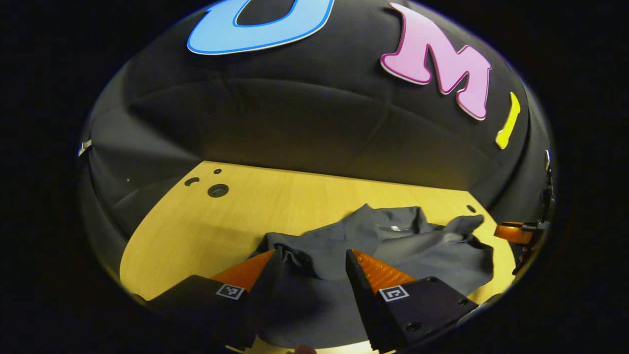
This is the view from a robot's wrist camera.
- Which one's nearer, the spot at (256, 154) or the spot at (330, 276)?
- The spot at (330, 276).
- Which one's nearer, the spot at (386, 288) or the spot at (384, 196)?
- The spot at (386, 288).
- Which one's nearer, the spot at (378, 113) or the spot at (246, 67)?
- The spot at (246, 67).
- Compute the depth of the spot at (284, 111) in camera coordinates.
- 284 mm.
